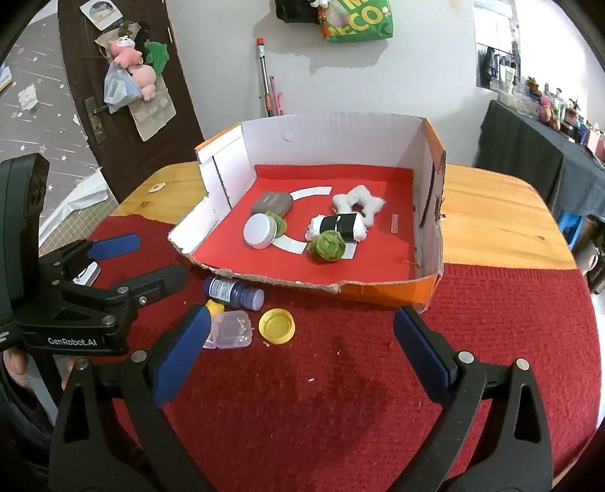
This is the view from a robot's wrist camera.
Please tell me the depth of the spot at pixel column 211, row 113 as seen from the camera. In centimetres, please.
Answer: 135.2
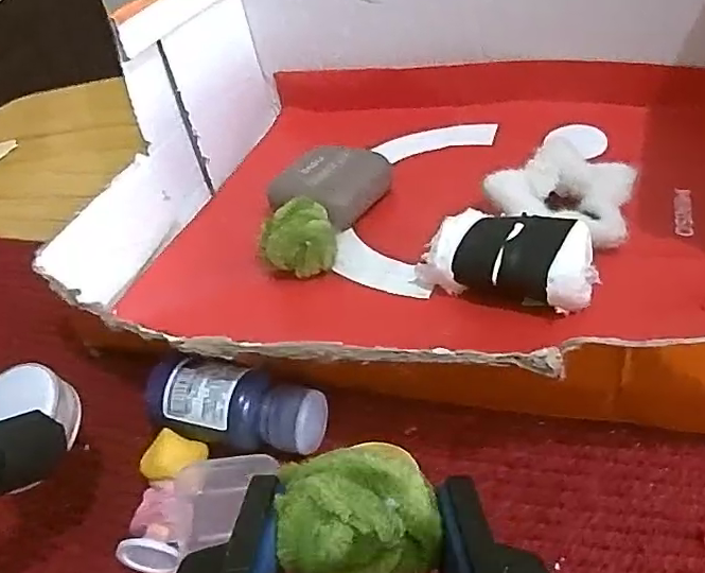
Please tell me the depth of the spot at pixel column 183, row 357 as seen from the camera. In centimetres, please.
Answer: 21.5
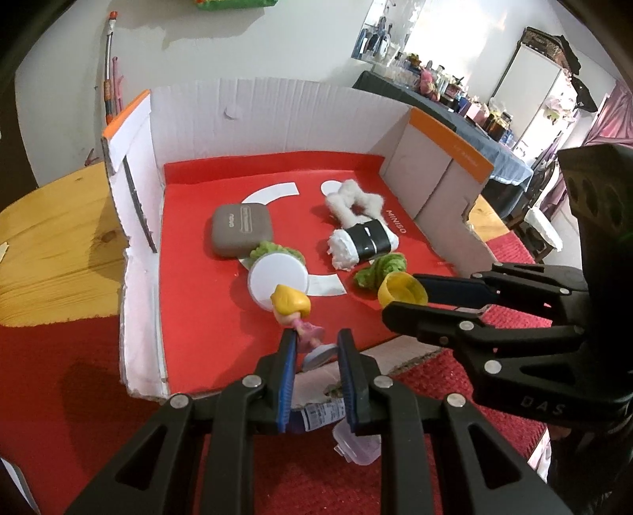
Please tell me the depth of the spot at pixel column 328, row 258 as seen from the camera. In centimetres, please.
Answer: 20.0
